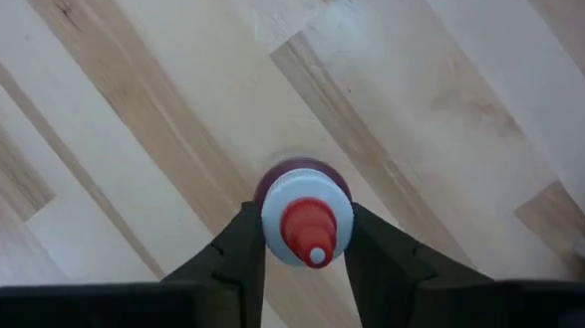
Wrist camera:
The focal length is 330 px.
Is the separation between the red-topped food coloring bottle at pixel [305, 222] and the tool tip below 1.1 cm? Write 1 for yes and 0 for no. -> 0
